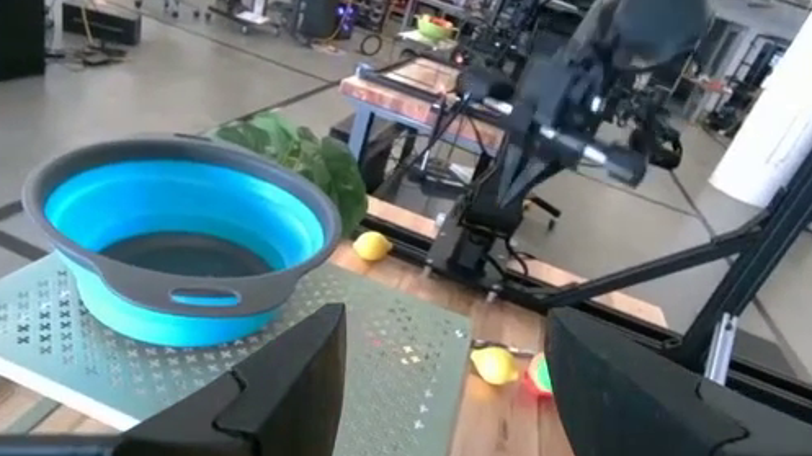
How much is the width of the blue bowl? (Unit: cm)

16.5 cm

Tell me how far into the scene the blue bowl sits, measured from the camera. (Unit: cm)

43.5 cm

